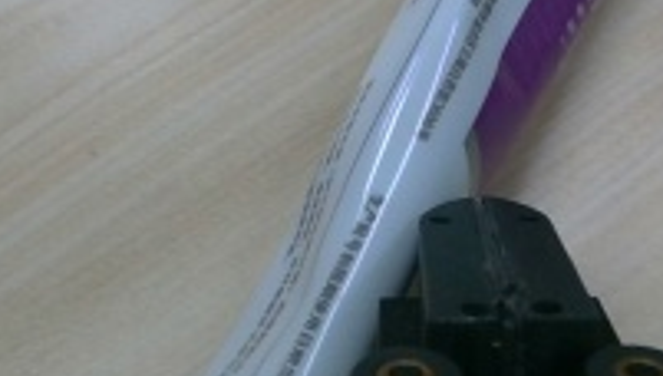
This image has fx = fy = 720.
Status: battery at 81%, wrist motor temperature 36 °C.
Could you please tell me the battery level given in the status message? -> The battery level is 81%.
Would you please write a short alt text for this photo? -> A shiny white and purple tube with dark printed text lies on a pale wood-grain surface beside a black gripper.
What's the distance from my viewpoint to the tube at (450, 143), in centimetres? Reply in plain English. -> About 10.2 centimetres from the camera.
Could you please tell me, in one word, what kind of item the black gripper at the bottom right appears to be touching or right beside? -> Tube
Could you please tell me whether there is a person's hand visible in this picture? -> No, there isn't one.
